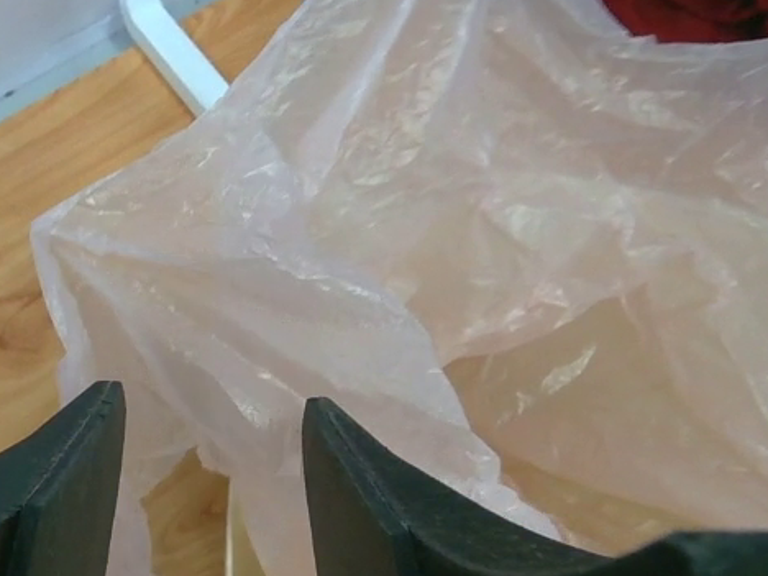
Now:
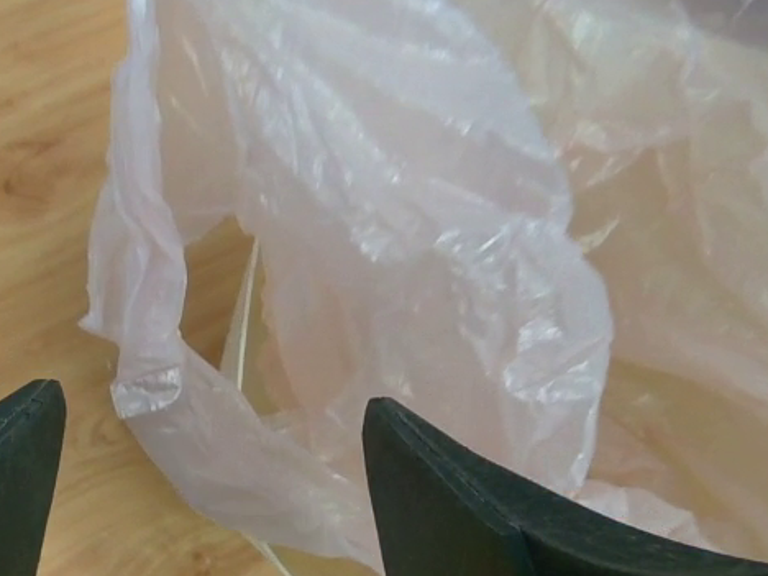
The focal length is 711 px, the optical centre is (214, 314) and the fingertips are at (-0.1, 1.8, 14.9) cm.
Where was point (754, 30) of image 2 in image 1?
[681, 185]
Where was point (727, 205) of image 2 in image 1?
[691, 346]
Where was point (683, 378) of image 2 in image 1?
[680, 514]
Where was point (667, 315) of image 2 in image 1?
[655, 449]
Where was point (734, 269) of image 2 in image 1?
[711, 408]
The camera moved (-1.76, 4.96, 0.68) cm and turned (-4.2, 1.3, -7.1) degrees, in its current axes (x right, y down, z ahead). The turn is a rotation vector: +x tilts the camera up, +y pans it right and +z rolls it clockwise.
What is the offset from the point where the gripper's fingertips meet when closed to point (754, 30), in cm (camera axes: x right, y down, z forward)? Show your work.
Same point in image 1: (681, 185)
Lens distortion: small
With the camera's turn undone = (681, 185) rotated by (4.2, -1.3, 7.1) degrees = (680, 191)
Shift in y = 191 - 30 = 161 px
Pixels from centre = 191 - 314 = -123 px
Depth = (focal length * move down - pixels from centre * move ahead) / shift = (711 * 4.96 - (-123) * 0.68) / 161 = (3526.56 - (-83.64)) / 161 = 3610.2 / 161 = 22.4 cm
Right of the camera ~ 17.3 cm
Down from the camera ~ -9.1 cm
From the fingertips = (right, down, depth) - fingertips = (17.3, -9.1, 22.4) - (-0.1, 1.8, 14.9) = (17.4, -10.9, 7.5) cm
Between the fingers? no
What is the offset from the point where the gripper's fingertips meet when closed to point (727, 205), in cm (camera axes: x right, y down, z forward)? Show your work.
Same point in image 1: (691, 346)
Lens distortion: small
With the camera's turn undone = (691, 346) rotated by (4.2, -1.3, 7.1) degrees = (662, 351)
Shift in y = 351 - 205 = 146 px
Pixels from centre = 351 - 314 = 37 px
Depth = (focal length * move down - pixels from centre * move ahead) / shift = (711 * 4.96 - 37 * 0.68) / 146 = (3526.56 - 25.16) / 146 = 3501.4 / 146 = 24.0 cm
Right of the camera ~ 17.6 cm
Down from the camera ~ -3.7 cm
From the fingertips = (right, down, depth) - fingertips = (17.6, -3.7, 24.0) - (-0.1, 1.8, 14.9) = (17.7, -5.5, 9.1) cm
Between the fingers? no
